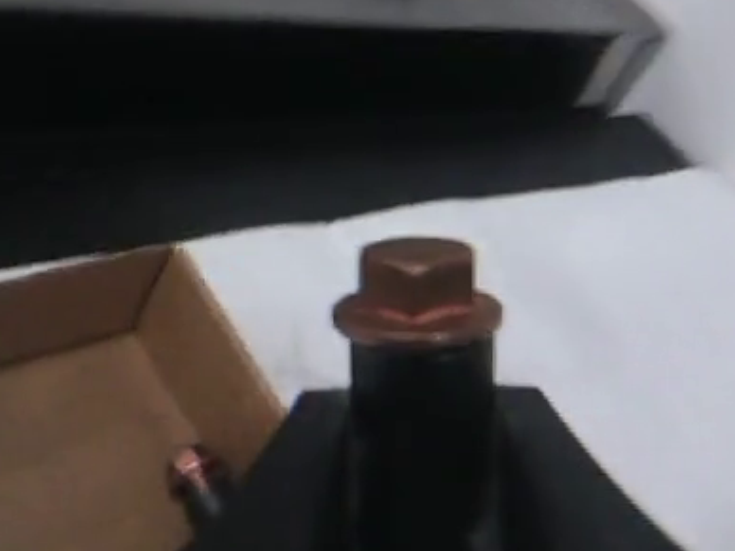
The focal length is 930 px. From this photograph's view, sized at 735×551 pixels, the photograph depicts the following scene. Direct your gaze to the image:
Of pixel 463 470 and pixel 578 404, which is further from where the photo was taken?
pixel 578 404

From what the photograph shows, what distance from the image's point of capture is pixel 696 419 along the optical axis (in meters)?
0.523

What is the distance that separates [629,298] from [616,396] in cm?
9.1

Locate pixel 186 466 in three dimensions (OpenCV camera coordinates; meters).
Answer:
(-0.071, 0.075, 0.384)

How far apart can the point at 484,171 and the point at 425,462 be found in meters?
0.549

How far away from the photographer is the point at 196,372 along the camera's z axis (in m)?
0.409

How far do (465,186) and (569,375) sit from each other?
0.162 m

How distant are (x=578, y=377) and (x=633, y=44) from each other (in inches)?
14.28

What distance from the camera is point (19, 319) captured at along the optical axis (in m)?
0.387

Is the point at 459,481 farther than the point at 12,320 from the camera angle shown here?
No

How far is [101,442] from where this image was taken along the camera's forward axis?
379mm

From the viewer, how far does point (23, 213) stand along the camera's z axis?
1.467 feet

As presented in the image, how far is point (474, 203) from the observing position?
0.591m

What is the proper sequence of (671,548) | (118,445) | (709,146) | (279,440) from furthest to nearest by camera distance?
1. (709,146)
2. (118,445)
3. (279,440)
4. (671,548)

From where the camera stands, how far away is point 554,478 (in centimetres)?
9.3

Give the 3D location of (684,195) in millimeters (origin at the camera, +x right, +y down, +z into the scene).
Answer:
(243, -61, 706)

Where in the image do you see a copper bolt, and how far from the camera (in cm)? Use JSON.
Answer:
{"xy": [415, 290], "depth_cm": 10.2}

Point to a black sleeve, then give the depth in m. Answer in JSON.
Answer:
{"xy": [415, 478], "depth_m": 0.103}

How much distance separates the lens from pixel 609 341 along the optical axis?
1.774 feet
